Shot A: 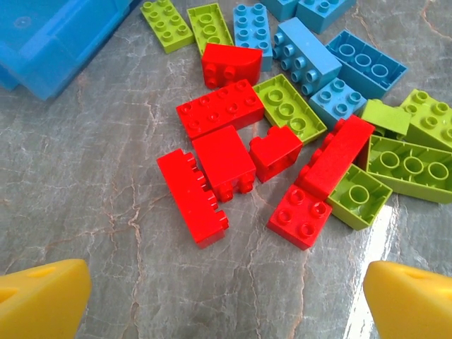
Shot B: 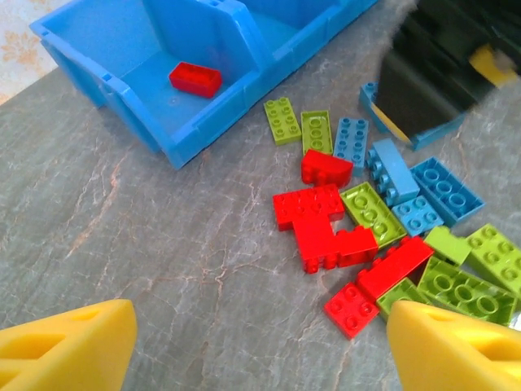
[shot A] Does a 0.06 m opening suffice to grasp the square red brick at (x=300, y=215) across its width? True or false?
true
